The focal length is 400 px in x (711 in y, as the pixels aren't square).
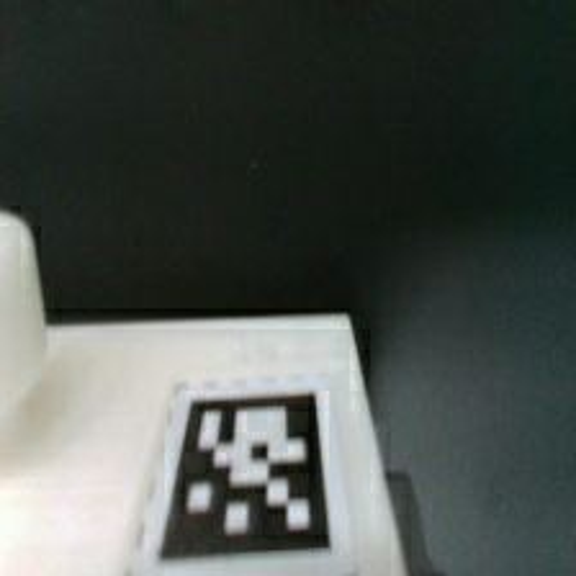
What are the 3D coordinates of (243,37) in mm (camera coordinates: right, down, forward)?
(-10, -27, 80)

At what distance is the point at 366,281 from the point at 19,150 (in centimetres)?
7.3

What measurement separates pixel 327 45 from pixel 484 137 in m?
0.035

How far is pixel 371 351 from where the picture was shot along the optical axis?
0.094 m

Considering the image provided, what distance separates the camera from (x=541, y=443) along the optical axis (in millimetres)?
101

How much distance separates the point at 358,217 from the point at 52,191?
6.4cm

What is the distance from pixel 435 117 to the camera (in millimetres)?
85

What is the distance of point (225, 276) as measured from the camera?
0.089 meters

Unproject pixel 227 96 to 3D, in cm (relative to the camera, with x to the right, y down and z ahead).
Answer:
(-1.3, -2.1, 8.2)

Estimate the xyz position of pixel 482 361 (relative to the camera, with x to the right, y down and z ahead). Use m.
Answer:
(0.045, 0.010, 0.096)

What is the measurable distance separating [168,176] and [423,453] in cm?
7.0

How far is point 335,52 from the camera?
8.2cm

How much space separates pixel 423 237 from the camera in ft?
0.295

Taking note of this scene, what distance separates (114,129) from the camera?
0.269 feet

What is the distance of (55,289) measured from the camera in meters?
0.087

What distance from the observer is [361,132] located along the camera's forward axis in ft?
0.279

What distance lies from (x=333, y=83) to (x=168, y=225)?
0.038m

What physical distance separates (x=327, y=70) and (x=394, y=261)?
0.028 metres
